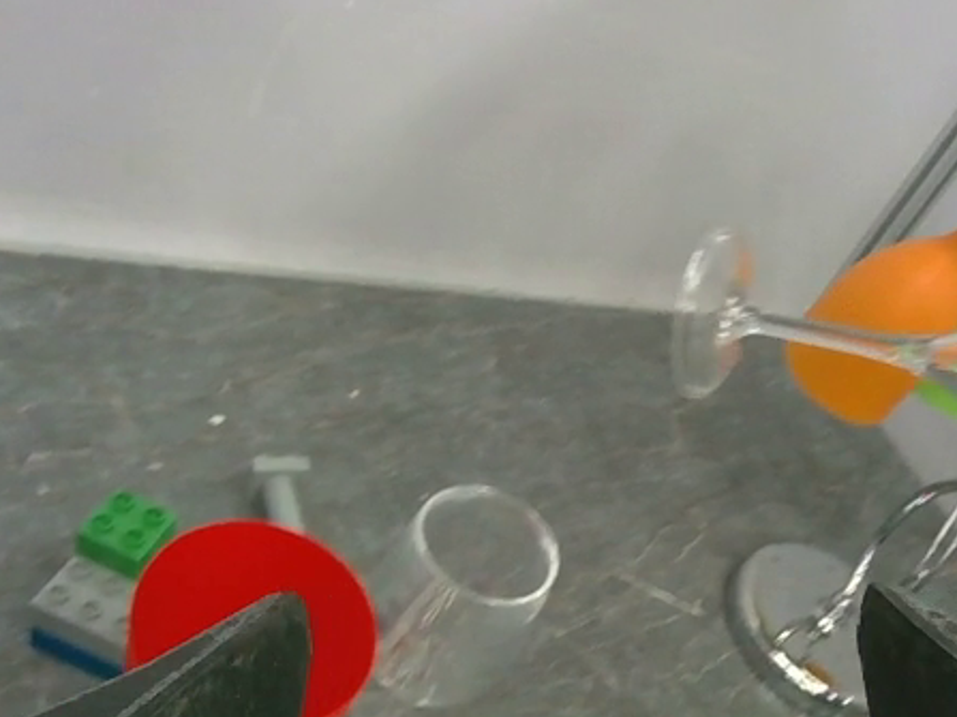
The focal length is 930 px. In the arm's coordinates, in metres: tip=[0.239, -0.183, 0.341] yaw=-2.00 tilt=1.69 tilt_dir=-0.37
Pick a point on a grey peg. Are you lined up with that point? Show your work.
Grey peg: pixel (277, 469)
Spot straight below the gripper: below the image
Error right in the image ≈ -0.069 m
Error up in the image ≈ 0.302 m
Image right, in the arm's axes = (cos(yaw), sin(yaw)) = (cos(-2.00), sin(-2.00)) = (-0.416, -0.909)
Image up, in the arm's axes = (-sin(yaw), cos(yaw)) = (0.909, -0.416)
Move = error right × image right + error up × image up = -0.069 × (-0.416, -0.909) + 0.302 × (0.909, -0.416) = (0.303, -0.063) m
Goal = tip + move = (0.239, -0.183) + (0.303, -0.063) = (0.542, -0.246) m
Distance to move = √(0.303² + (-0.063)²) = 0.309 m
Lined up (within 0.02 m)? 0.309 ≥ 0.02, so no
